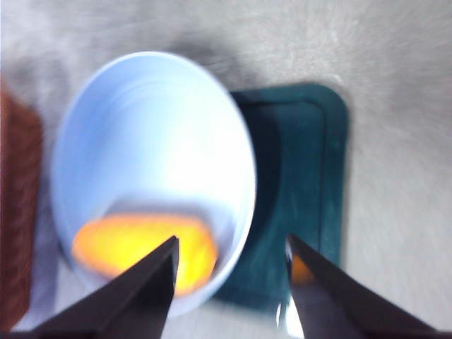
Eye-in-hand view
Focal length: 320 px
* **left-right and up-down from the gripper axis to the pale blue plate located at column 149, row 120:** 7 cm to the left and 1 cm up
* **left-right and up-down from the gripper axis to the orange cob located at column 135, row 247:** 7 cm to the left and 6 cm down
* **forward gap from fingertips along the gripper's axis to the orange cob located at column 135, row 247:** 9 cm
